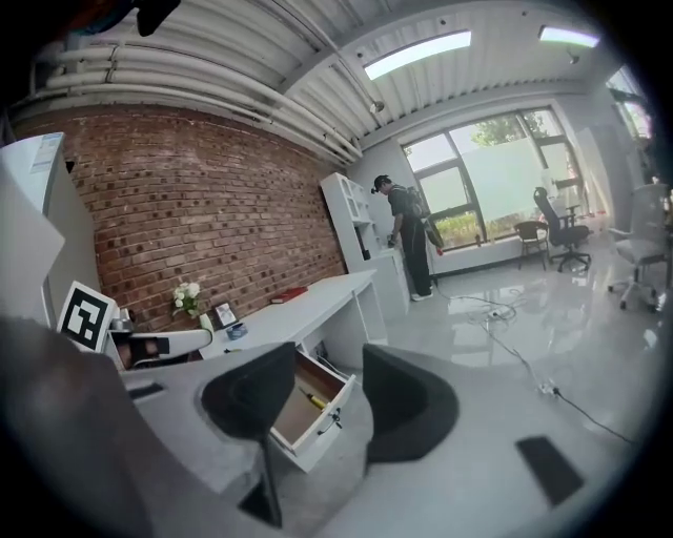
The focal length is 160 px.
estimated depth of the point at (210, 178) ... 0.9 meters
measured distance the point at (459, 269) to the point at (308, 129) ... 3.0 meters
nearest to cam (the point at (459, 269)|the point at (434, 328)) ... The point at (434, 328)
